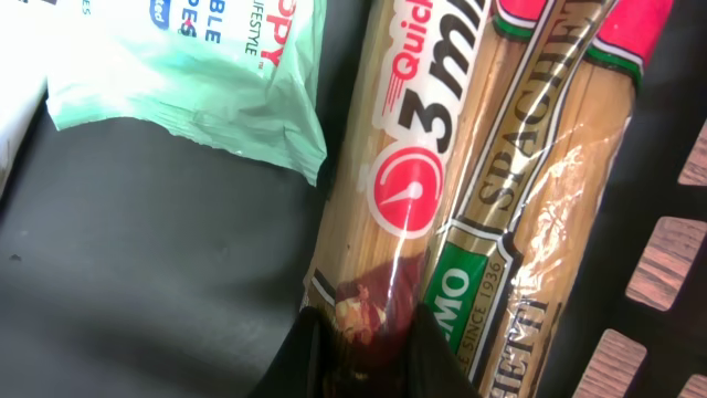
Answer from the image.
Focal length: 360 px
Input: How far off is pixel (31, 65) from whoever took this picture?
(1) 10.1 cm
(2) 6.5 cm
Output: 1
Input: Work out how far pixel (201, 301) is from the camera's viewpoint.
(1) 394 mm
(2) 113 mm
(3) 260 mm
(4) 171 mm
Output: 2
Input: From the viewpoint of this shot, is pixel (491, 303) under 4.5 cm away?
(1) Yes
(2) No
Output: 2
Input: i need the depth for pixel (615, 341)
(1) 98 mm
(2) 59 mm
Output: 1
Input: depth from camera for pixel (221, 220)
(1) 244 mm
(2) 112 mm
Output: 2
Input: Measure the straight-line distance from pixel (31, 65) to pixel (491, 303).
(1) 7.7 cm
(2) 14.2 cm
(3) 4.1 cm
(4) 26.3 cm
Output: 2
